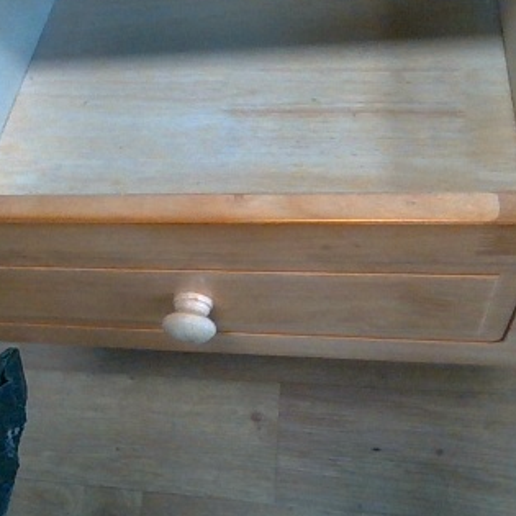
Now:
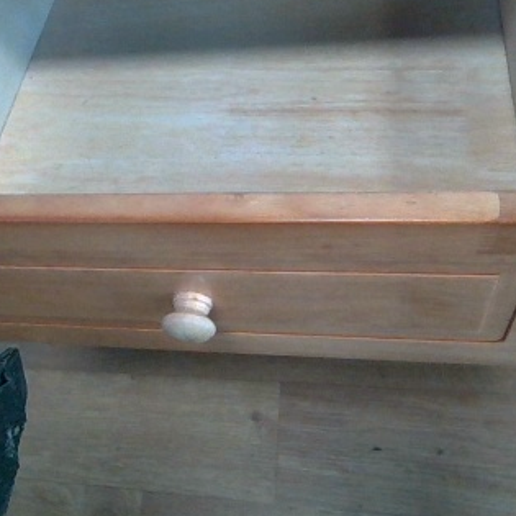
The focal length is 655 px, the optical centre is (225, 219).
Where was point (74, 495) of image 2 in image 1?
[74, 496]
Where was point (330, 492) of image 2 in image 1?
[329, 492]
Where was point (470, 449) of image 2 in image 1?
[470, 450]
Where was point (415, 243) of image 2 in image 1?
[415, 243]
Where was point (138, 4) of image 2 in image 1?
[138, 5]
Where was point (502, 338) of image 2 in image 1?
[501, 338]
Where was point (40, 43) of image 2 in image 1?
[40, 44]
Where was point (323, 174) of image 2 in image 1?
[323, 175]
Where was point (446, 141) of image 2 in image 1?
[446, 142]
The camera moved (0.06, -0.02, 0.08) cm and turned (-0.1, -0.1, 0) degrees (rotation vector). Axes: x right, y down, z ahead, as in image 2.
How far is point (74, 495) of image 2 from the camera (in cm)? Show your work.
Same point in image 1: (74, 496)
Lens distortion: small
With the camera's turn undone = (74, 496) rotated by (0.1, 0.1, 0) degrees = (75, 495)
Shift in x = 75 − 74 = 1 px, too small to triangulate
Depth by eye ≈ 60.7 cm
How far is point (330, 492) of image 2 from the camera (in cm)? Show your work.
Same point in image 1: (329, 492)
Lens distortion: small
With the camera's turn undone = (329, 492) rotated by (0.1, 0.1, 0) degrees = (330, 491)
Shift in y = 491 − 492 = -1 px, too small to triangulate
Depth by eye ≈ 56.4 cm
